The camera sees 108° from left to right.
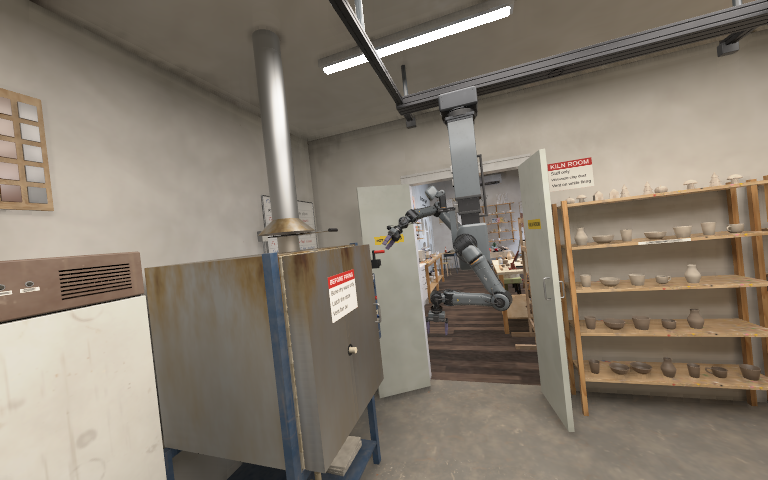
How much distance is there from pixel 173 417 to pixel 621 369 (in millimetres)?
3095

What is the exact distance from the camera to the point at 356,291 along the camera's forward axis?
5.389 ft

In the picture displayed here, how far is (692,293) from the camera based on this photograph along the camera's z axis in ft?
7.46

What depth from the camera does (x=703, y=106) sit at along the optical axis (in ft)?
7.23

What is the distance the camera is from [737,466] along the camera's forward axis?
1668 millimetres

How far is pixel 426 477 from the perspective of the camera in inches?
71.76

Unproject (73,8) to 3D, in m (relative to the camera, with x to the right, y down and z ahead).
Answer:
(-1.459, -1.088, 1.323)

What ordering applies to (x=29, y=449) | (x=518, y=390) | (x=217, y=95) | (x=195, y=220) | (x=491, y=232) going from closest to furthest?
(x=29, y=449) < (x=195, y=220) < (x=217, y=95) < (x=518, y=390) < (x=491, y=232)

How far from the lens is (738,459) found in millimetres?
1712

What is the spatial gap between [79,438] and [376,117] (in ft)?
9.39

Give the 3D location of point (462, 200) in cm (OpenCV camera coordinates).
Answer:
(48.1, -24.2, 172.7)

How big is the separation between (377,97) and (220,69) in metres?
1.19

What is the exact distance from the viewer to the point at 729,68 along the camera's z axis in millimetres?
2149

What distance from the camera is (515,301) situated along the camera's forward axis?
491.2 cm

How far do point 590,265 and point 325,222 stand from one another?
266.9 centimetres

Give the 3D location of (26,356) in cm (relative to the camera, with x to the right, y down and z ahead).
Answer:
(-97.0, 31.6, 76.4)

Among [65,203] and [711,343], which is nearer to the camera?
[65,203]

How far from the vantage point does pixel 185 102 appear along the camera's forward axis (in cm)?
192.0

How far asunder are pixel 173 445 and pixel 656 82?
412.6 cm

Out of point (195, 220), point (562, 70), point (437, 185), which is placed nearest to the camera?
point (562, 70)

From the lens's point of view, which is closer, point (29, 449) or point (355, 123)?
point (29, 449)

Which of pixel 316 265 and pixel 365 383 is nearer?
pixel 316 265

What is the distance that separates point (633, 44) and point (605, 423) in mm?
2512
